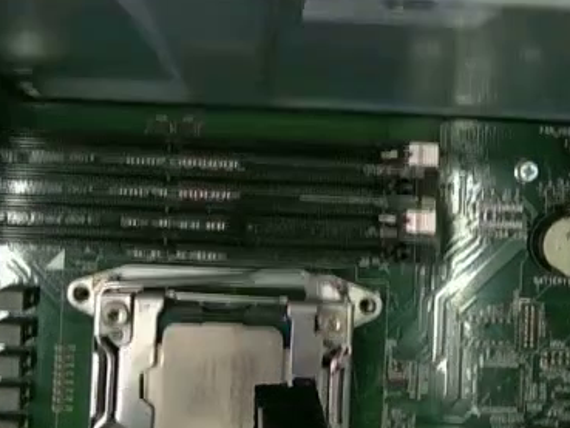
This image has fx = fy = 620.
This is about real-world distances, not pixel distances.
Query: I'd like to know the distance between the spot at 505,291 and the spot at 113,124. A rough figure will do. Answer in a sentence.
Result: The real-world distance between the spot at 505,291 and the spot at 113,124 is approximately 0.14 m.
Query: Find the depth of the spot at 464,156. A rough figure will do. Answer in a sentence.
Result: Measured from the camera, the spot at 464,156 is 0.21 m away.
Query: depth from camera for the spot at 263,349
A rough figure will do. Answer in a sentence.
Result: Seen from the camera, the spot at 263,349 lies at a depth of 0.20 m.
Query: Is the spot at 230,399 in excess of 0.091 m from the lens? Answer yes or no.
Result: Yes.
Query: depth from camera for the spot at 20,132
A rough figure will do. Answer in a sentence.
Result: In camera coordinates, the spot at 20,132 has a depth of 0.19 m.
